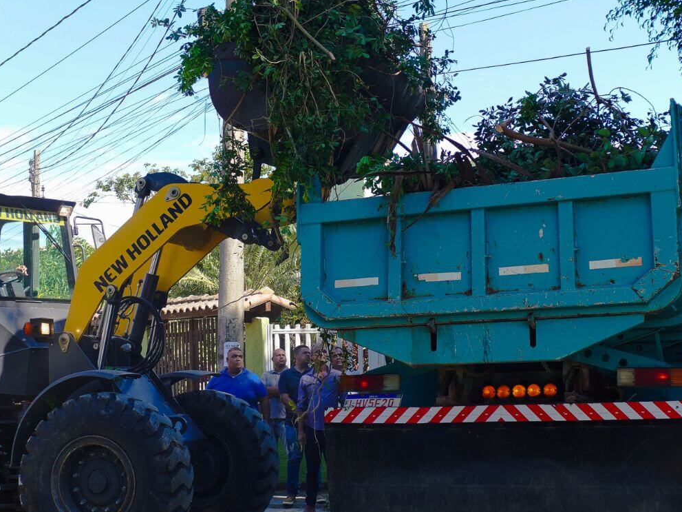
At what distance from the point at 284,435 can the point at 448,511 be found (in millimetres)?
6896

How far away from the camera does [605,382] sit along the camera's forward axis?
22.7 feet

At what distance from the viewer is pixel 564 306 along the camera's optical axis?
629 cm

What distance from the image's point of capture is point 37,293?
1007 cm

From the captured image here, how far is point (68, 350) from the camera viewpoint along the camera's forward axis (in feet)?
30.3

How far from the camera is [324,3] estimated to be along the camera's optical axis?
292 inches

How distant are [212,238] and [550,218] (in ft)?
11.3

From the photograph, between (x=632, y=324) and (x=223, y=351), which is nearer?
(x=632, y=324)

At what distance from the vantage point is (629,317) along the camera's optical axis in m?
6.21

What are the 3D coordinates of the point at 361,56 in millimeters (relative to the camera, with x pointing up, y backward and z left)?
(1389, -7179, -144)

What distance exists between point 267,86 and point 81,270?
115 inches

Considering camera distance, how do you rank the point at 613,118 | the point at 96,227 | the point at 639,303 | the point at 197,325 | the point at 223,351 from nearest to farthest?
the point at 639,303
the point at 613,118
the point at 96,227
the point at 223,351
the point at 197,325

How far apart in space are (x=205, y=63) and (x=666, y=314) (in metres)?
3.61

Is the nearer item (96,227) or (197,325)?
(96,227)

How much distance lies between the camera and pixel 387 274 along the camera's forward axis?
6809mm

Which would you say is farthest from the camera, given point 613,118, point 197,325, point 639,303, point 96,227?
point 197,325

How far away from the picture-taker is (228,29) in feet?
24.0

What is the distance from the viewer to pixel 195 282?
31.5 meters

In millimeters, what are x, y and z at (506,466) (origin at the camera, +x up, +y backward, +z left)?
(-1311, -6558, -1033)

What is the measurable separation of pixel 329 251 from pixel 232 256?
665 cm

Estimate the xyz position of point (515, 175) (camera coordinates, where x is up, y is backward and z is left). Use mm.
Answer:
(532, -6847, -1149)

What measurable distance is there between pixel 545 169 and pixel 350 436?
7.22ft
